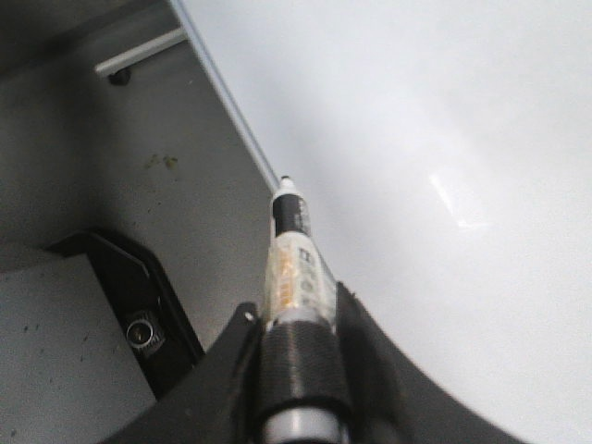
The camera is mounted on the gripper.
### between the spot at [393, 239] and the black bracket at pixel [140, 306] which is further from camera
black bracket at pixel [140, 306]

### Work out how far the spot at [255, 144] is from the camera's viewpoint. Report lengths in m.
0.456

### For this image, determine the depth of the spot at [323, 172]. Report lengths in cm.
39.8

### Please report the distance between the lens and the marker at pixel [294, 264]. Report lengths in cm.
11.3

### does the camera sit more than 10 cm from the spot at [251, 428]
No.

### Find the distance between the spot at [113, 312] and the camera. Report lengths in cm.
85.2

